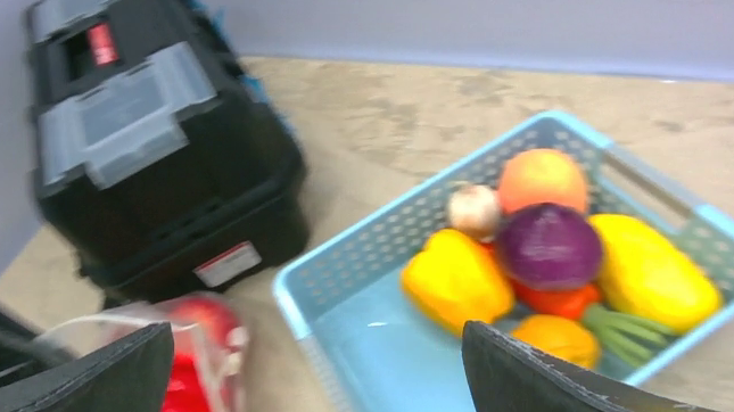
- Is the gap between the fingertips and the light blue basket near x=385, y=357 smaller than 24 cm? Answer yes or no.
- no
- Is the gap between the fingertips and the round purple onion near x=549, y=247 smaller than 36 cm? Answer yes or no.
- yes
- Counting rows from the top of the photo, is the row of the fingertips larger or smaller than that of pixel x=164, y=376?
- smaller
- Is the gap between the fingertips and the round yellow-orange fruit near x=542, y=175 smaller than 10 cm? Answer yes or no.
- no
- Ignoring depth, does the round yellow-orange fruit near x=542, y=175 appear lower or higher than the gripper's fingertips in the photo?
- higher
